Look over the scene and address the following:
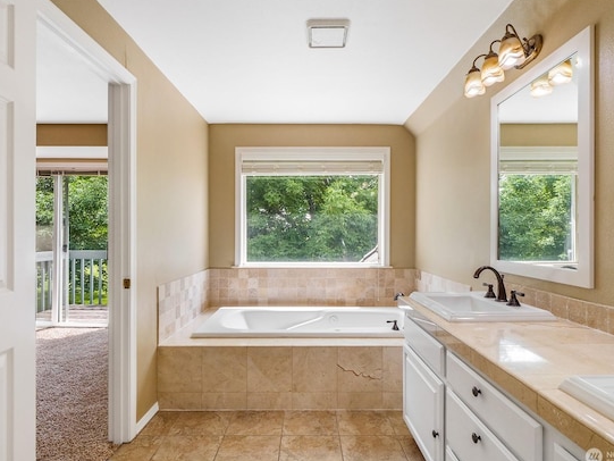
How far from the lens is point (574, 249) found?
1539 mm

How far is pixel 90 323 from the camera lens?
4.66 meters

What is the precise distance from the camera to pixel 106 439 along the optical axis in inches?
85.4

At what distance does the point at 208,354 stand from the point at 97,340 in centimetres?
221

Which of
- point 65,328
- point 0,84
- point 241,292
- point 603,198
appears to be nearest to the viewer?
point 0,84

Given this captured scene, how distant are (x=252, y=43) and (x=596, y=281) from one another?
2078mm

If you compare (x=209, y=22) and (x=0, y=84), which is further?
(x=209, y=22)

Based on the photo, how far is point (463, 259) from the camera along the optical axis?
2.68 m

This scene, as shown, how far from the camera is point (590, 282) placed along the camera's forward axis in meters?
1.44

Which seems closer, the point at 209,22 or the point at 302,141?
the point at 209,22

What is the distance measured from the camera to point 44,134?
4026 mm

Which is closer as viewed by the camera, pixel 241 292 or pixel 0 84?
pixel 0 84

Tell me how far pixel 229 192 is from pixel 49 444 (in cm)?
250

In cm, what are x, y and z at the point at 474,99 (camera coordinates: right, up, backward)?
(111, 87, -248)

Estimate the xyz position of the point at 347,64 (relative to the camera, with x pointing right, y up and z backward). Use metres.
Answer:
(0.27, 1.10, -2.48)

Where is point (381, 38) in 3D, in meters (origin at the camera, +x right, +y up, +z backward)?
(0.43, 1.10, -2.14)

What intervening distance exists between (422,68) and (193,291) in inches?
100

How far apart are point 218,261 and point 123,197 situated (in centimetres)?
183

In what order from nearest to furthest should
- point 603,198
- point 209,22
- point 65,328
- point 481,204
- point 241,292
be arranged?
1. point 603,198
2. point 209,22
3. point 481,204
4. point 241,292
5. point 65,328

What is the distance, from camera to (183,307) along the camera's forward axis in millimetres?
3046

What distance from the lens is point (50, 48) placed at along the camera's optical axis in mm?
2365

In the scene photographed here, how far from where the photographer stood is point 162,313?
2.62 m

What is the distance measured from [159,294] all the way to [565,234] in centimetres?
238
